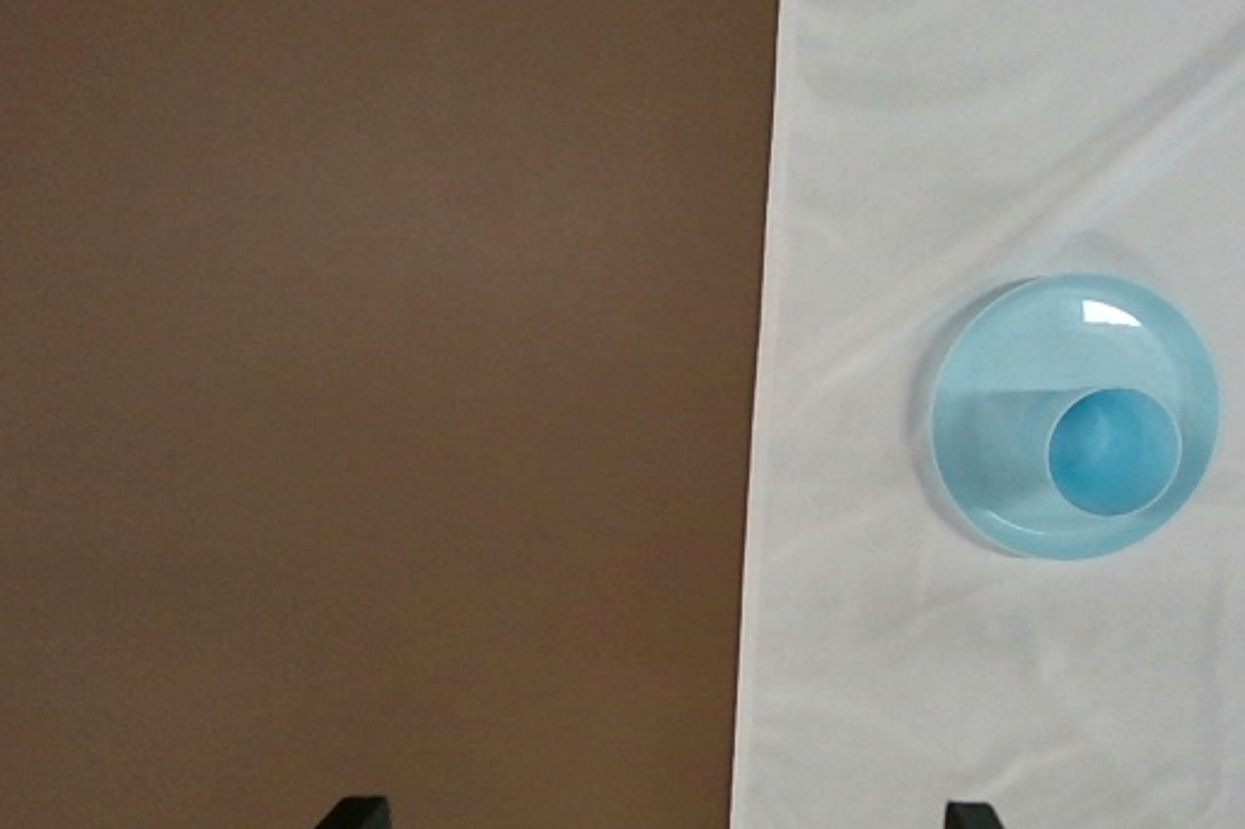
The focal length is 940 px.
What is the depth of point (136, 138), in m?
0.593
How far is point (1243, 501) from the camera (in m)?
0.616
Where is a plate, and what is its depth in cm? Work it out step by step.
Location: (1081, 332)
Opposite edges: (931, 418), (1217, 418)
Size in pixels = 1217 - 931 = 286 px
Real size ≈ 18.5 cm
Distance from the camera = focal length · real size / size in pixels = 940 · 18.5 / 286 = 60.8 cm
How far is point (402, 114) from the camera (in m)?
0.587
